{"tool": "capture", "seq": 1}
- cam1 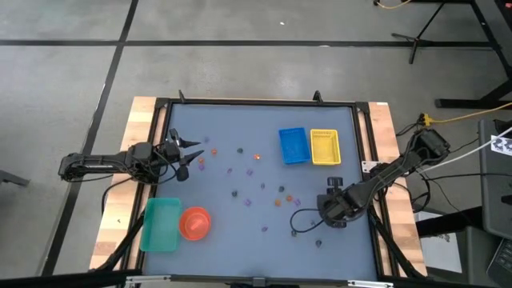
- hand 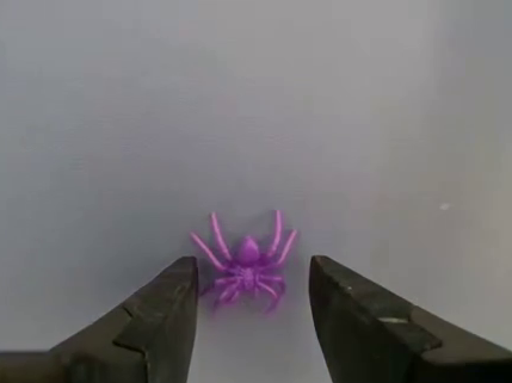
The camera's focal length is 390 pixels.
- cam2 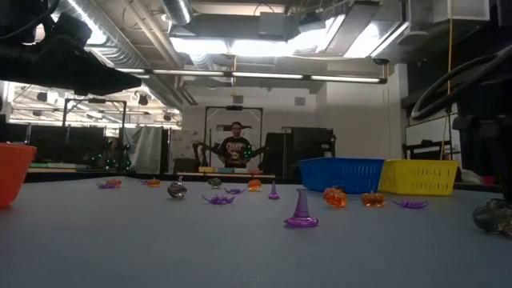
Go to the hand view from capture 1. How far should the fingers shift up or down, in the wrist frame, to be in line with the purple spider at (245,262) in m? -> Up: 0.005 m.
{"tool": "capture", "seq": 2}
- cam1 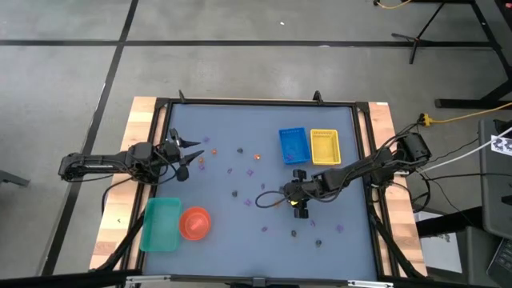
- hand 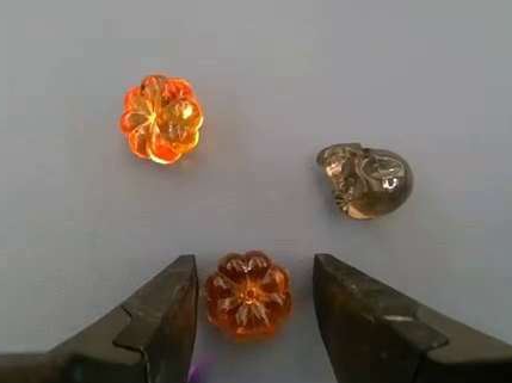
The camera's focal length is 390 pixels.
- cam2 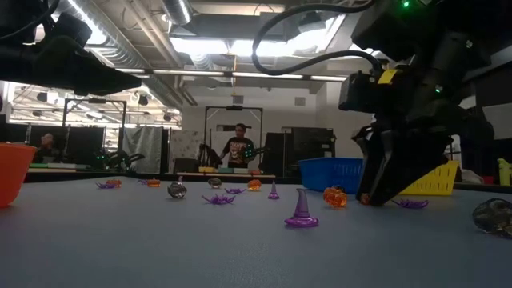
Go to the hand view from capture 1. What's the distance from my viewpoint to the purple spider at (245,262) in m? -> 0.108 m.
